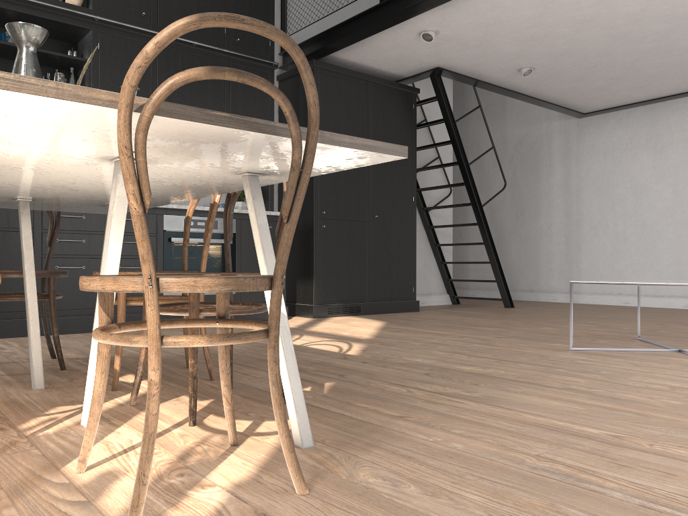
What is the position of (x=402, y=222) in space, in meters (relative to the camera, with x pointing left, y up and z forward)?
(-0.61, 0.43, 6.19)

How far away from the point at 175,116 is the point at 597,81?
6.28 meters

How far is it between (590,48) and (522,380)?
4.08 meters

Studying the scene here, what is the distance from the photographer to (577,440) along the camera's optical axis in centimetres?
162

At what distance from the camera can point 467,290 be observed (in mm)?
9291

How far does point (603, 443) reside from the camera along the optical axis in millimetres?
1594

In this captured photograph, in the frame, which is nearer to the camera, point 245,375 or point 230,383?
point 230,383

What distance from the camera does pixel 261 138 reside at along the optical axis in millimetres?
1298

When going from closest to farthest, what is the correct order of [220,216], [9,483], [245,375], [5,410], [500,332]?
1. [9,483]
2. [5,410]
3. [245,375]
4. [500,332]
5. [220,216]

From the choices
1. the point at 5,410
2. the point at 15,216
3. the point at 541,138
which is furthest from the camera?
the point at 541,138

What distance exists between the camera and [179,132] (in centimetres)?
124

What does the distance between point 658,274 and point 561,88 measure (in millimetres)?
2520

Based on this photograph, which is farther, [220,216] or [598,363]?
[220,216]

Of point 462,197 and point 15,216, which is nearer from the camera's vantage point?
point 15,216

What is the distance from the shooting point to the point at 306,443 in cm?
155

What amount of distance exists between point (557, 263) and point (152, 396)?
306 inches

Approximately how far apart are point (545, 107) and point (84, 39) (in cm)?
526

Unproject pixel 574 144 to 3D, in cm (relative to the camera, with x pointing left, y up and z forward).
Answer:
(-308, 158, 795)

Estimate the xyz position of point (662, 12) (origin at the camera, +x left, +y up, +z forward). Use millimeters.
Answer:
(-2483, 1952, 4640)

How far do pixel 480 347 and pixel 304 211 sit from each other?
2.56 m

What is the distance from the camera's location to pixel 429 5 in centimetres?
450

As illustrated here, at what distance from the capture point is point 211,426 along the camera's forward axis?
1.75 m

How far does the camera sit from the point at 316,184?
216 inches
